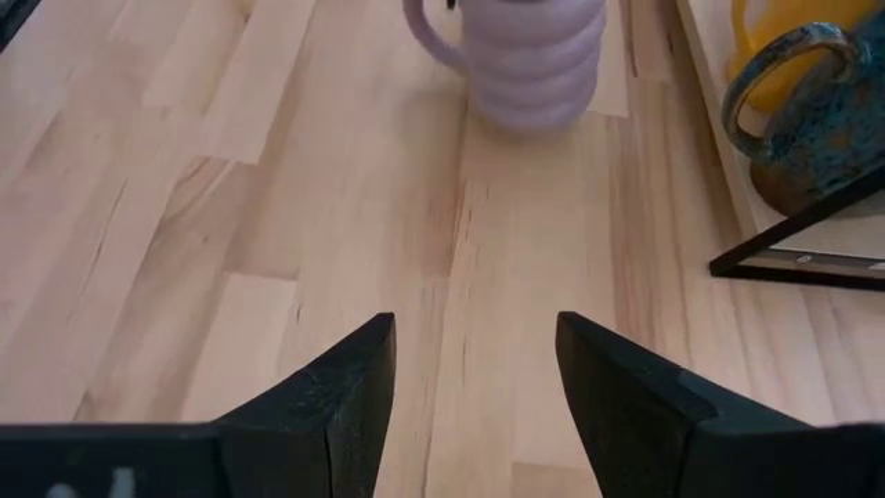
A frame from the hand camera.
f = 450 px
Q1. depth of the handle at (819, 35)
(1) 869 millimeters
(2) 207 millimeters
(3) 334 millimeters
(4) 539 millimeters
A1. 2

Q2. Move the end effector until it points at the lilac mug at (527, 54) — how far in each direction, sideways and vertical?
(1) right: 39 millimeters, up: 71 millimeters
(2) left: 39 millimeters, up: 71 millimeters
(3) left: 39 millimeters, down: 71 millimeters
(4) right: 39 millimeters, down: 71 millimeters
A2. 1

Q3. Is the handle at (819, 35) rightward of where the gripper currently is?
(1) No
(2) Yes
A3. 2

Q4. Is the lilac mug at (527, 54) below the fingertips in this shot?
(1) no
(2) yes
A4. 1

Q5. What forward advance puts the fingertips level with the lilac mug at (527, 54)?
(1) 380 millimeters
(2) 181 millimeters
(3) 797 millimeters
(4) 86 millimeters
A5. 2

